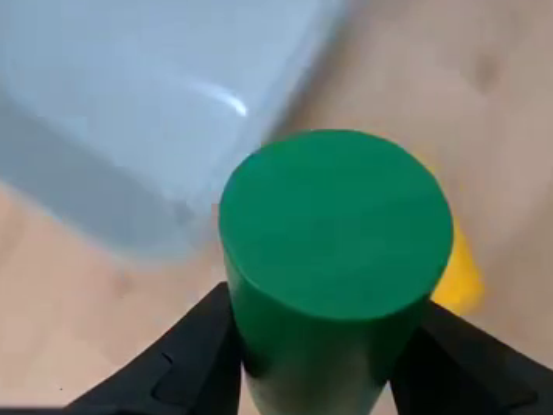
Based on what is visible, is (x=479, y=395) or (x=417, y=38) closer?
(x=479, y=395)

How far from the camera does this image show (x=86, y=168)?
22.9 cm

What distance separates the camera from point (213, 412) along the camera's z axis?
0.072 metres

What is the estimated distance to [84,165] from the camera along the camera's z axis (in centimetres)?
22.8

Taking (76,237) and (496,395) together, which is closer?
(496,395)

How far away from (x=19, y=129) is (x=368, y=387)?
0.210 metres

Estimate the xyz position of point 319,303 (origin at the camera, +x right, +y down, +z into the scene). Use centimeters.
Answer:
(0.5, 1.2, 6.1)

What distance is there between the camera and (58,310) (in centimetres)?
23.4

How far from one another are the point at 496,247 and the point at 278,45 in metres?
0.127

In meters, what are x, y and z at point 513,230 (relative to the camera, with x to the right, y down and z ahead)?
(0.101, 0.010, 0.216)

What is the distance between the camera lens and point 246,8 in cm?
21.9

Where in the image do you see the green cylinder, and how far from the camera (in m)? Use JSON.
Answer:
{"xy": [337, 278], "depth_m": 0.063}

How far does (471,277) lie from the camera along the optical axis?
202mm

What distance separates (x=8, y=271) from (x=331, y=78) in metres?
0.174

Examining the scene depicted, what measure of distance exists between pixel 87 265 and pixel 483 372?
0.202 m

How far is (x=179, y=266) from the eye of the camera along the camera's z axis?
228mm

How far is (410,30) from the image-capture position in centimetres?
21.5
